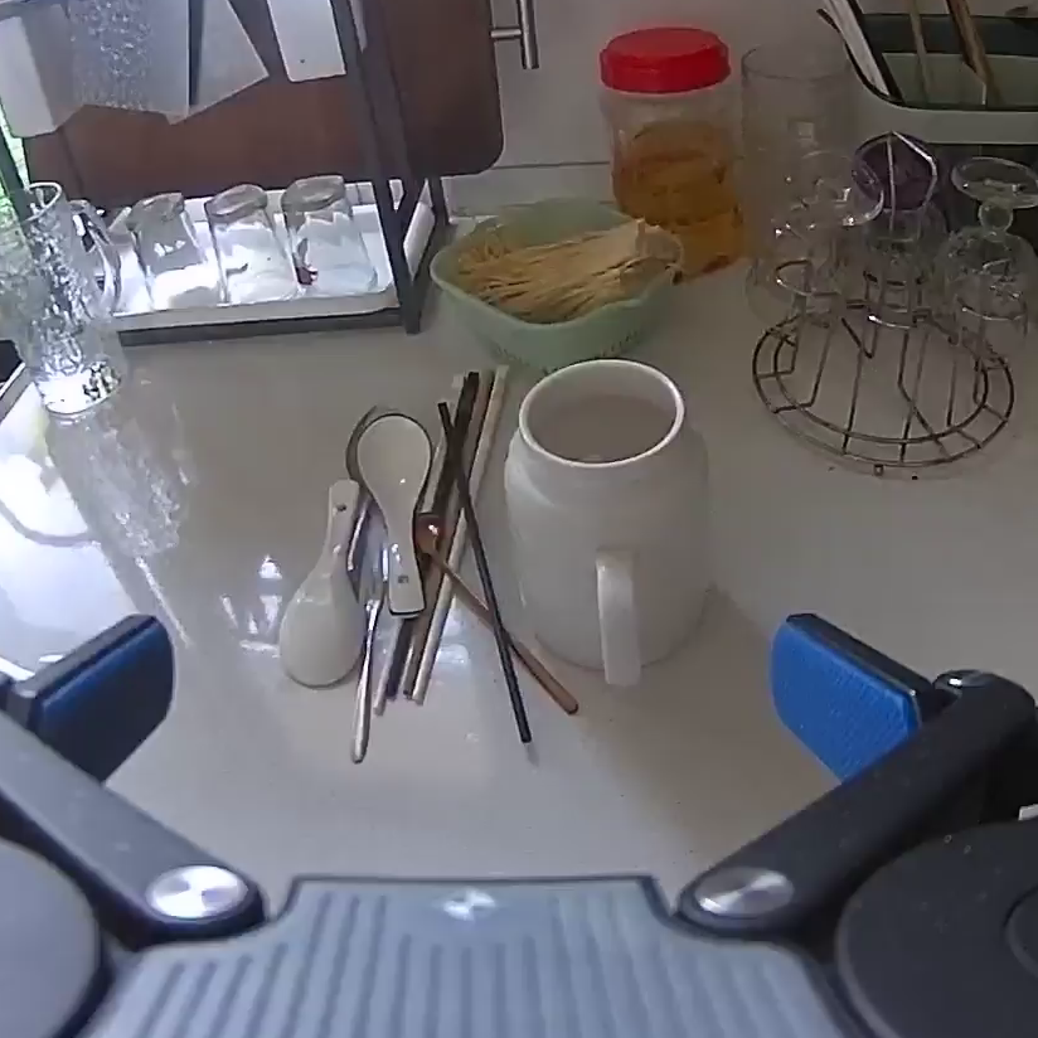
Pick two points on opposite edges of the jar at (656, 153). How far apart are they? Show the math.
Physical size: about 9.1 cm
Edge pixels: (611, 159), (736, 143)
Size in pixels = sqrt((736 - 611)^2 + (159 - 143)^2) = 126 px
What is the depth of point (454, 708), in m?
0.417
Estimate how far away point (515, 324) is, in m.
0.550
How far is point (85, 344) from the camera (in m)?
0.647
